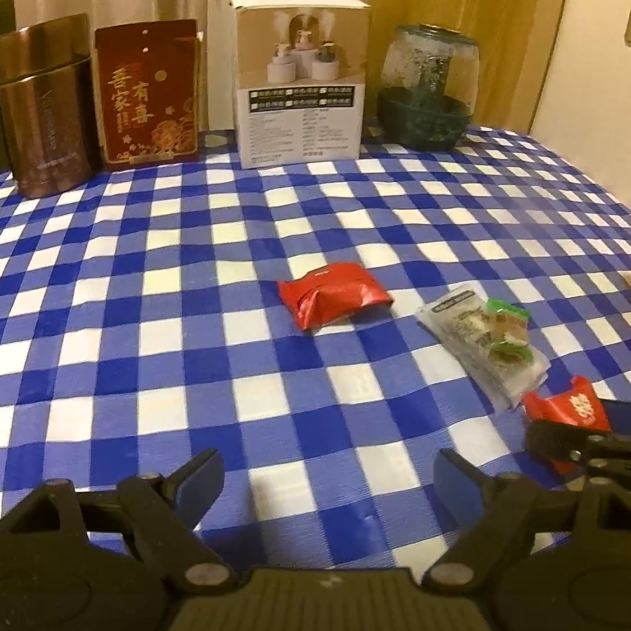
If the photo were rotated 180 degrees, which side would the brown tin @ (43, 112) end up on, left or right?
right
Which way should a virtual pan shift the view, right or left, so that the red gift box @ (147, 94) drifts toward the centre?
left
